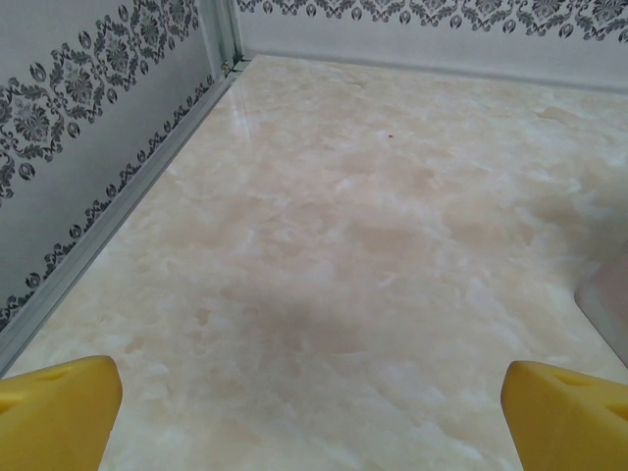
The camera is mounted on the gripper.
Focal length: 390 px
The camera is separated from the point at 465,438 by 0.217 meters.
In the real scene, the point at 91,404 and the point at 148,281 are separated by 0.225 meters, point to point.
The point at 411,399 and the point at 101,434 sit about 0.189 meters from each other.
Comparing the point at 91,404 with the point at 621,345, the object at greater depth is the point at 621,345.
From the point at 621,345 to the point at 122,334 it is 0.327 meters.
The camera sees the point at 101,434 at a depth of 0.088 meters.
